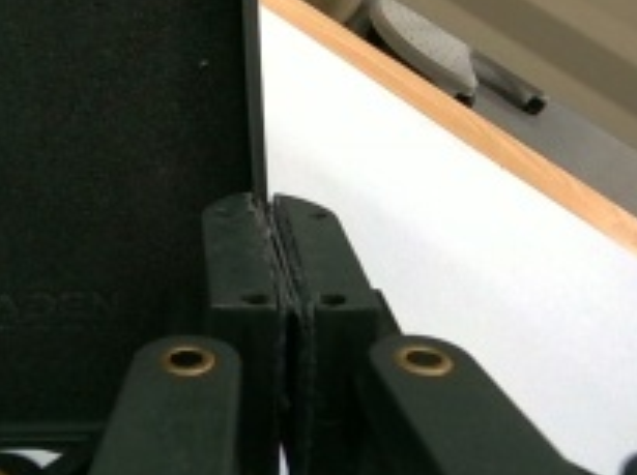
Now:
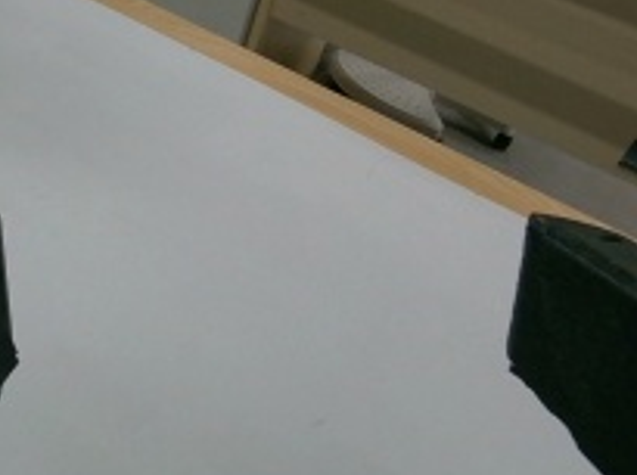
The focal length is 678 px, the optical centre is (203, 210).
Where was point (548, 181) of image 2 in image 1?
[575, 153]
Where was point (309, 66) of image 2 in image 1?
[348, 9]
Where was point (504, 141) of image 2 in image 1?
[537, 106]
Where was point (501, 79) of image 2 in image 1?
[544, 44]
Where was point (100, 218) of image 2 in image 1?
hidden
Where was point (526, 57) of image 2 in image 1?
[573, 24]
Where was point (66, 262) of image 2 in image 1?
hidden
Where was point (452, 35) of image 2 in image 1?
out of view
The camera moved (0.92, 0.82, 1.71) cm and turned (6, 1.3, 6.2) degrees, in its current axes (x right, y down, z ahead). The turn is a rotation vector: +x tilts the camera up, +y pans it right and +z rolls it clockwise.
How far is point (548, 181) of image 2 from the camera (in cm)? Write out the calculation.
Match in image 1: (575, 153)
Lens distortion: small
Without the rotation = (575, 153) rotated by (-6, -1.3, -6.2) degrees = (549, 186)
Parallax in y = 186 - 181 = 5 px, too small to triangulate
Depth ≈ 194.6 cm
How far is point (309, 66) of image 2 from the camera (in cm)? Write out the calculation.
Match in image 1: (348, 9)
Lens distortion: small
Without the rotation = (348, 9) rotated by (-6, -1.3, -6.2) degrees = (310, 72)
Parallax in y = 72 - 66 = 6 px, too small to triangulate
Depth ≈ 201.8 cm
